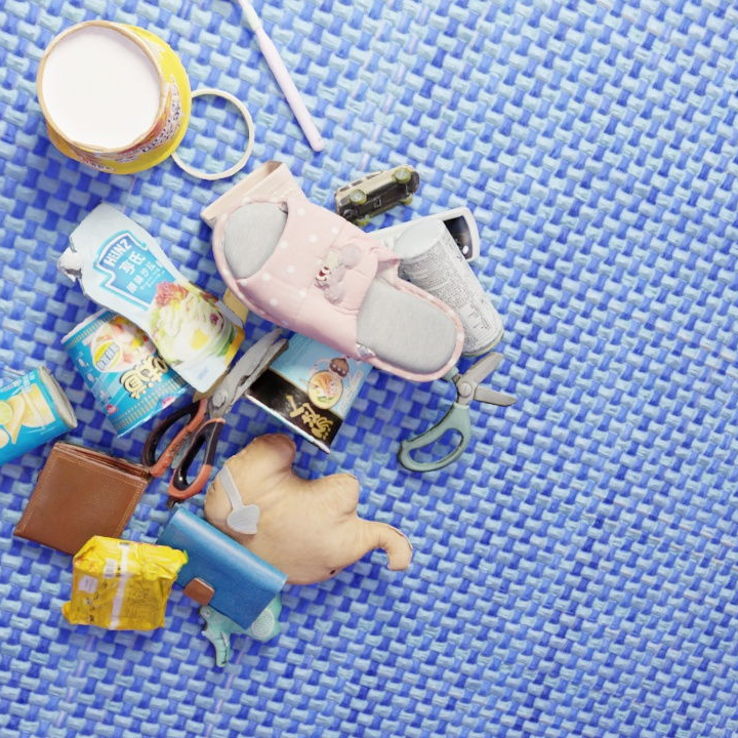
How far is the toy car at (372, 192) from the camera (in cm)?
94.6
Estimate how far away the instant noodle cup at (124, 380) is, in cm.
91.1
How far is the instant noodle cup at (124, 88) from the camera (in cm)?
84.0
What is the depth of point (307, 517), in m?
0.94
